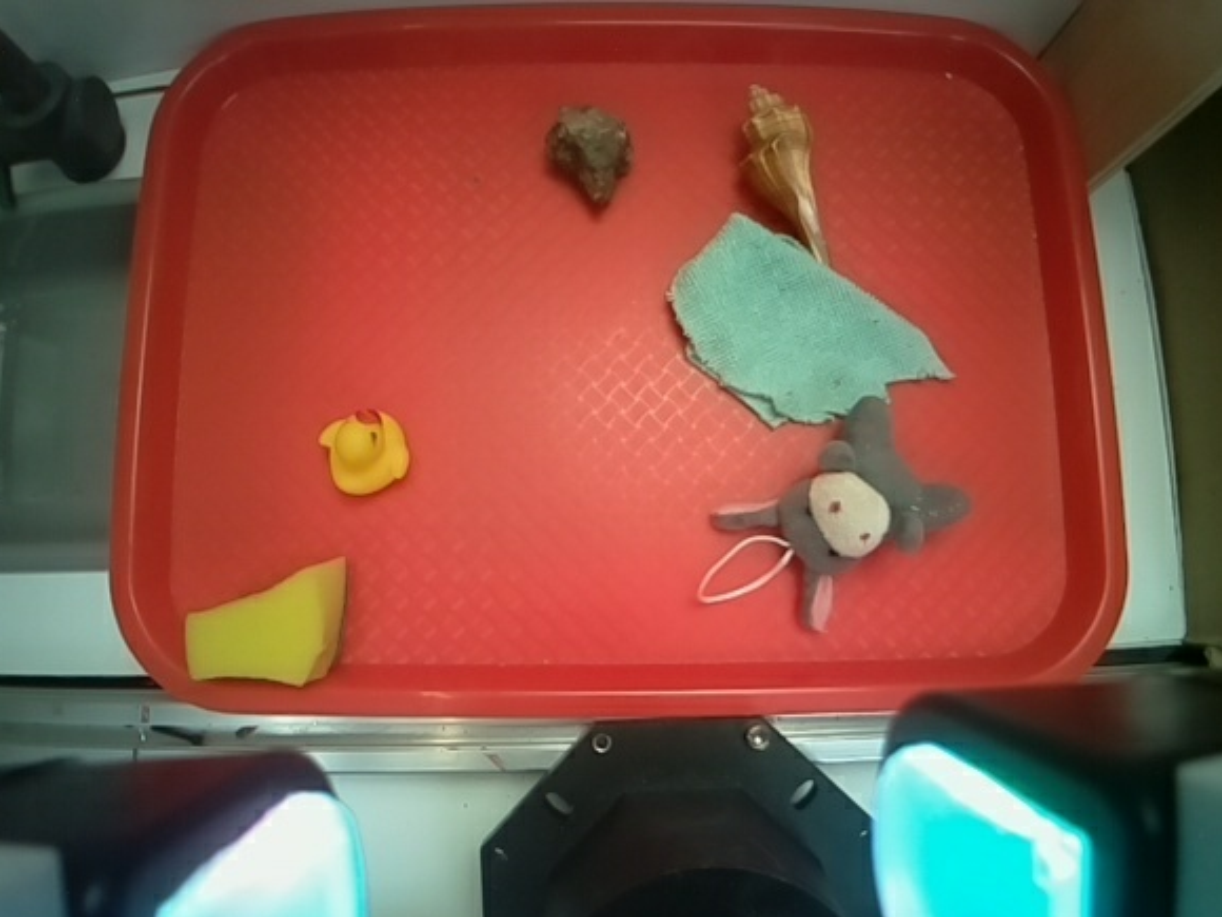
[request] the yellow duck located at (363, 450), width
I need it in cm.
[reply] 3.3 cm.
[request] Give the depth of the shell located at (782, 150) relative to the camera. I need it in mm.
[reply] 277 mm.
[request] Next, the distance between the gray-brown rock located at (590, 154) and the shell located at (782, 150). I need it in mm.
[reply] 78 mm.
